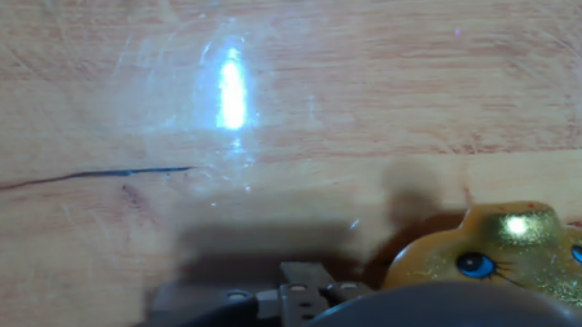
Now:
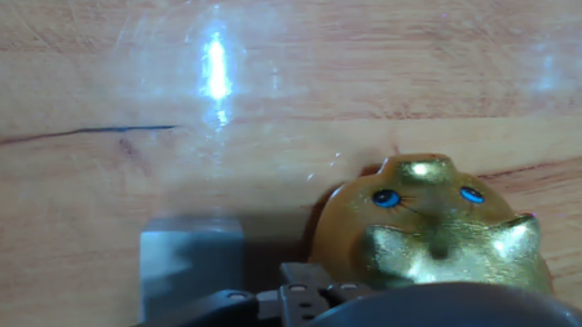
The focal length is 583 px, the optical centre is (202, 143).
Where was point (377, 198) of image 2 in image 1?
[462, 264]
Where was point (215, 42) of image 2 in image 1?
[235, 63]
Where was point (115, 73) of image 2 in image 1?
[115, 104]
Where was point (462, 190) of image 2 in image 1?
[574, 252]
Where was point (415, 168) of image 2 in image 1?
[512, 223]
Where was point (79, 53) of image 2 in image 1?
[71, 81]
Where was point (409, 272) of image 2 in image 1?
out of view
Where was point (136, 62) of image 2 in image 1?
[141, 90]
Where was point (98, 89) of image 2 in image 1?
[95, 125]
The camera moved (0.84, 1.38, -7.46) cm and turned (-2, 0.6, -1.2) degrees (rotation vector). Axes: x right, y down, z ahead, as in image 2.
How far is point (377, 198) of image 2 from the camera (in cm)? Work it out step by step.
Match in image 1: (462, 264)
Lens distortion: small
Corrected for the turn = (462, 264) rotated by (2, -0.6, 1.2) degrees = (451, 248)
Shift in x = 451 - 377 = 74 px
Pixels from centre = 451 - 202 = 249 px
Depth = (focal length * move right - pixels from centre * move ahead) / shift = (583 * 0.84 - 249 * (-7.46)) / 74 = (489.72 - (-1857.54)) / 74 = 2347.26 / 74 = 31.7 cm
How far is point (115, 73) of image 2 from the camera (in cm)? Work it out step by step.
Match in image 1: (115, 104)
Lens distortion: small
Corrected for the turn = (115, 104) rotated by (2, -0.6, 1.2) degrees = (110, 82)
Shift in y = 82 - 73 = 9 px, too small to triangulate
Estimated depth ≈ 39.7 cm
